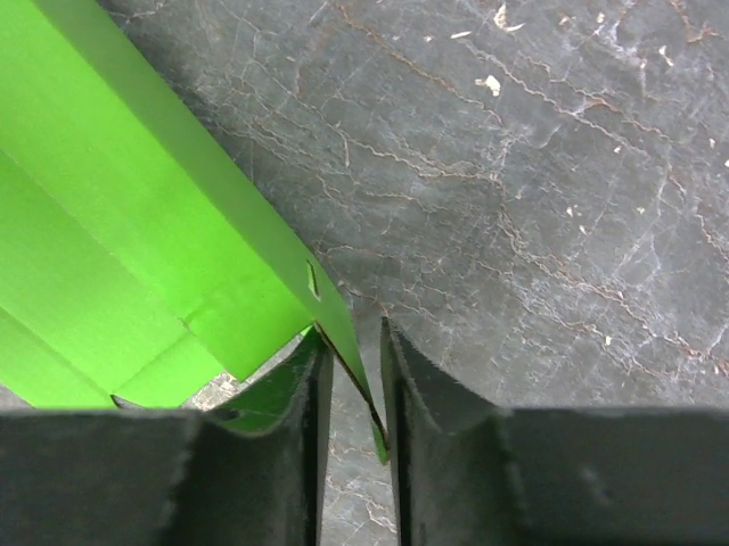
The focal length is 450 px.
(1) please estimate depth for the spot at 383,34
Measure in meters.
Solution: 0.169
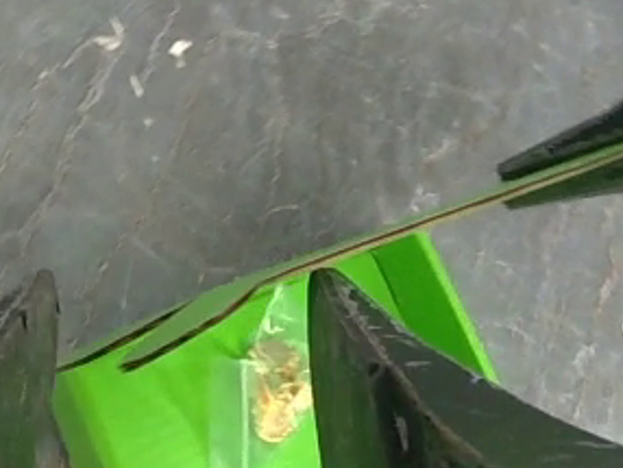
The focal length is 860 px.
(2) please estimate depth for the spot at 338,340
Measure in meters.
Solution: 0.117
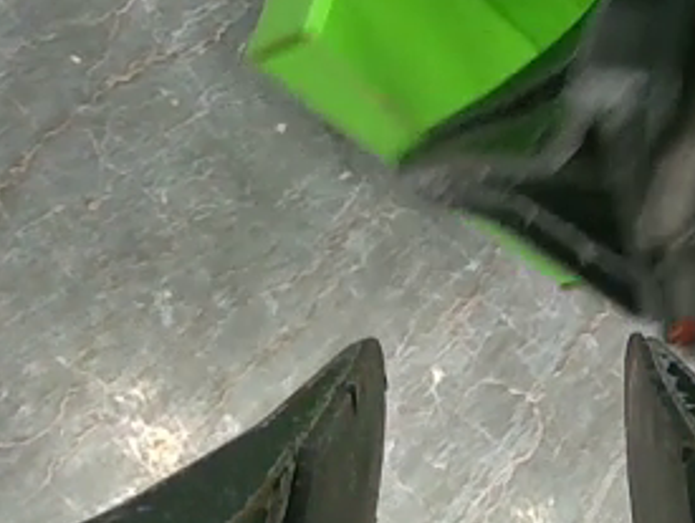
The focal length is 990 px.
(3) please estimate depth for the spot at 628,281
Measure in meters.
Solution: 0.230
